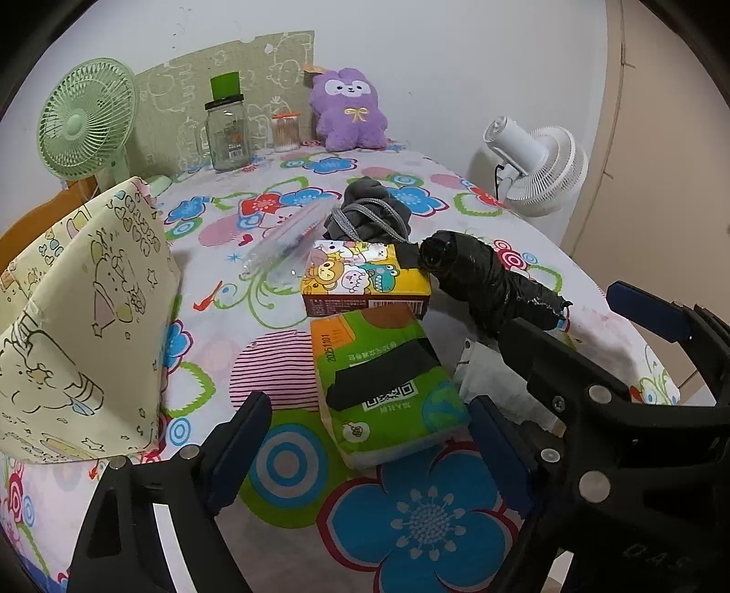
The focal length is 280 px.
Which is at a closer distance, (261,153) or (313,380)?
(313,380)

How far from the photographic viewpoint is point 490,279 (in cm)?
13.4

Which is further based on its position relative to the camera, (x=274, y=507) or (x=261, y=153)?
(x=261, y=153)

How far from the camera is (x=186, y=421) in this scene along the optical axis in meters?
0.118

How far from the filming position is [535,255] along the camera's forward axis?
221 mm

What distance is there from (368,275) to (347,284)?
13 mm

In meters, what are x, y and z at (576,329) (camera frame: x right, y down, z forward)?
(0.150, 0.007, 0.162)

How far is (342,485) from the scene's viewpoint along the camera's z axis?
4.09 inches

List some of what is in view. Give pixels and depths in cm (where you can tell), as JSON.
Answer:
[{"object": "black plastic-wrapped roll", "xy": [483, 283], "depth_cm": 13.5}, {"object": "flowered tablecloth", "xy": [424, 510], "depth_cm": 9.5}, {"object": "pale yellow fabric bin", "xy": [82, 329]}, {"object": "green fan", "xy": [86, 122]}, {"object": "green tissue pack", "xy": [388, 383], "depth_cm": 11.2}, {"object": "purple plush", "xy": [348, 111], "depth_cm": 40.7}]

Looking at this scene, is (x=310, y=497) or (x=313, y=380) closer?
(x=310, y=497)

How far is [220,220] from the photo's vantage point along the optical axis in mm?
265

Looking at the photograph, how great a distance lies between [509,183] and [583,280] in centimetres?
53.2

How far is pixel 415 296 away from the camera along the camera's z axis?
0.496 ft

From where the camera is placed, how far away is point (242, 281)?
192 mm

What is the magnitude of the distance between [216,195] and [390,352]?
34.8cm

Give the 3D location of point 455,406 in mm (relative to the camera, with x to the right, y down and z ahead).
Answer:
(35, 35, 105)

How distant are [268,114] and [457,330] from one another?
0.598 meters

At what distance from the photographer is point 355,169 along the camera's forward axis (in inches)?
14.26
